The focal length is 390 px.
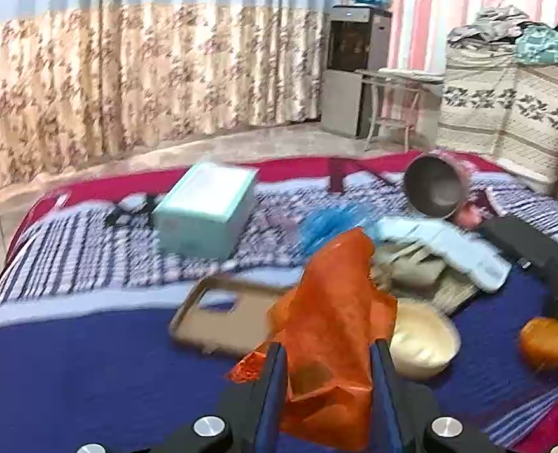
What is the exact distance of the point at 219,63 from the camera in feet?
8.236

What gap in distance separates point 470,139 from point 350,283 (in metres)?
2.223

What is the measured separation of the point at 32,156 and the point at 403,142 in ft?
7.964

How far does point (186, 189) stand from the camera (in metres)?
0.369

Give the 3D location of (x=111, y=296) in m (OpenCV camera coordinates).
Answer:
(-0.136, 0.054, 0.293)

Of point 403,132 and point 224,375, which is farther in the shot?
point 403,132

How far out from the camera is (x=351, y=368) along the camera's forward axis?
0.119 metres

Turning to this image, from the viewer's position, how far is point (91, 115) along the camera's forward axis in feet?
6.753

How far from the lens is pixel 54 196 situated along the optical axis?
0.456 metres

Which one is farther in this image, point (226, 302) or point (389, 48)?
point (389, 48)

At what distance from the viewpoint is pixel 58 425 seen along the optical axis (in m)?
0.185

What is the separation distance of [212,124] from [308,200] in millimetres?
2383

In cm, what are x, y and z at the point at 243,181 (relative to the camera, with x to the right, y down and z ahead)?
(-3.6, -4.6, 39.4)

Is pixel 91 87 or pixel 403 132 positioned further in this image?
pixel 403 132

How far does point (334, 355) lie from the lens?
0.124 metres

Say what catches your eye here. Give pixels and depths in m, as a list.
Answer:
- pale box [206, 209]: 0.339 m
- phone case [225, 314]: 0.289 m
- cream bowl [422, 346]: 0.249 m
- bed [104, 381]: 0.221 m
- orange fruit [546, 341]: 0.225 m
- orange plastic bag [333, 336]: 0.129 m

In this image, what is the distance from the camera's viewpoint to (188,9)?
218.5cm

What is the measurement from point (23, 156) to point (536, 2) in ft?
10.496
